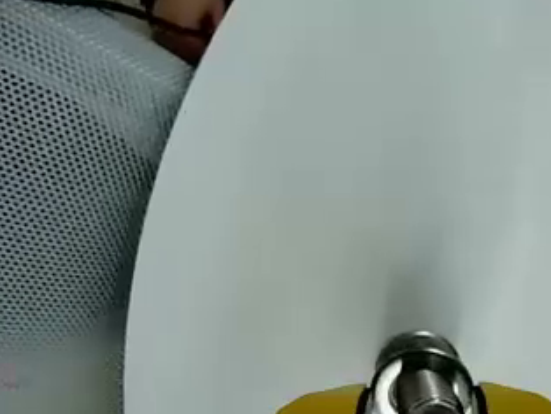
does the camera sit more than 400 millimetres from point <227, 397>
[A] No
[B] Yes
A
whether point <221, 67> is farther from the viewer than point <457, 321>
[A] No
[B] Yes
B
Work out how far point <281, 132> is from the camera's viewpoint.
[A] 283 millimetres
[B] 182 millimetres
B
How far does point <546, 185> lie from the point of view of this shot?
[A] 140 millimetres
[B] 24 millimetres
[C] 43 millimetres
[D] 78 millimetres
A
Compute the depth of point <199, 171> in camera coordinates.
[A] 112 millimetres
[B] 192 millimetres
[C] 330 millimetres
B
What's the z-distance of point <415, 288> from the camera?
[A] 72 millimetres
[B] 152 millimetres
B
